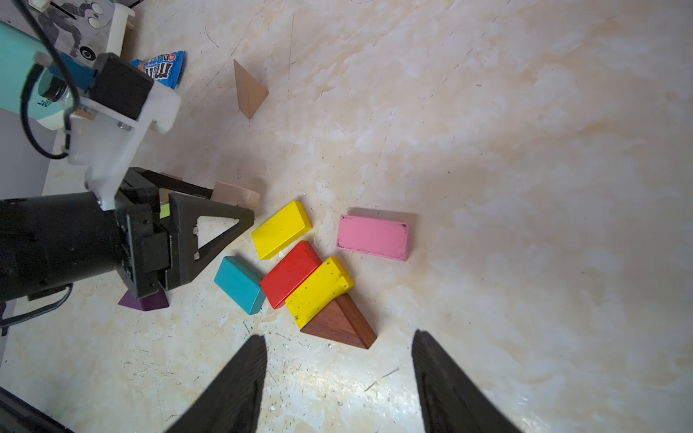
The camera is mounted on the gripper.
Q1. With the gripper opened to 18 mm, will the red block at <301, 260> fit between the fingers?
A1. No.

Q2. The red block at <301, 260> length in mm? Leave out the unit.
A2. 65

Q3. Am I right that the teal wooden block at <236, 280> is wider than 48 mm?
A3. No.

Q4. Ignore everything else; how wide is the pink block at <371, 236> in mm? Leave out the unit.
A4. 29

